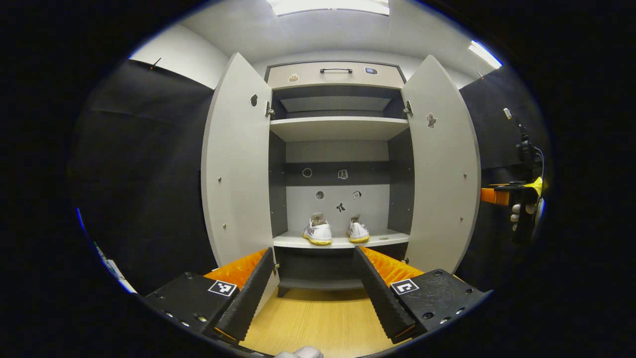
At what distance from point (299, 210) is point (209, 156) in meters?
0.549

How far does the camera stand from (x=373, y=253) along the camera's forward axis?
0.407 feet

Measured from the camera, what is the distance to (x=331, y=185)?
70.0cm

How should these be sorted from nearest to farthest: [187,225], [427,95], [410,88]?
[427,95]
[410,88]
[187,225]

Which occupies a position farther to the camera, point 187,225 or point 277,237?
point 187,225

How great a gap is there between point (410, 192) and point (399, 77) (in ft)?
1.508

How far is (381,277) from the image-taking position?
8.2 centimetres

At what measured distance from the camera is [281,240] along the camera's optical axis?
0.484 metres

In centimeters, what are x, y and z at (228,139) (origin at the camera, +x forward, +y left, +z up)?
(25.4, 16.5, 8.8)

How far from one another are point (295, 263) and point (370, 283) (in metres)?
0.615

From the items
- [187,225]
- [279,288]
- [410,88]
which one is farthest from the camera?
[187,225]

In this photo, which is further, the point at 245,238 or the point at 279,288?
the point at 279,288

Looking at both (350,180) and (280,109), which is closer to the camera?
(280,109)

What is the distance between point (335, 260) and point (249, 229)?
46.5cm

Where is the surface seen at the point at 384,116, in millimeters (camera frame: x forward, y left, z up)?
(620, -309, 333)

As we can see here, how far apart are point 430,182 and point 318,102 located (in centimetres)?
53.3

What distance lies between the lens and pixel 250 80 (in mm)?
295

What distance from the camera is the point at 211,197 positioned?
0.698 feet

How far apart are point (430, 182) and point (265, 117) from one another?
49.3cm

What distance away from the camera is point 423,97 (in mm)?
292

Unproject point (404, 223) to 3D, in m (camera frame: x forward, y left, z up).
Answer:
(0.492, -0.315, -0.175)

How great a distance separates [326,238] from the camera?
17.55 inches

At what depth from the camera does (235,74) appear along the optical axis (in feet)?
0.751
